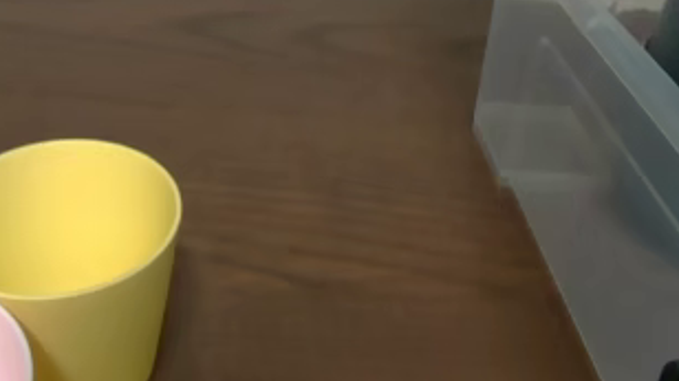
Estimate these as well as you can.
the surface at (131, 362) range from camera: 25.2 centimeters
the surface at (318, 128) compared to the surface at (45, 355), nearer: The surface at (45, 355)
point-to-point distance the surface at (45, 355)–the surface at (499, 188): 27.0 centimeters
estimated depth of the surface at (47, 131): 39.6 centimeters
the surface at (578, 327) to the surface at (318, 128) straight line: 18.5 centimeters
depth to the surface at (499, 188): 41.3 centimeters
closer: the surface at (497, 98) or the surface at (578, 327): The surface at (578, 327)
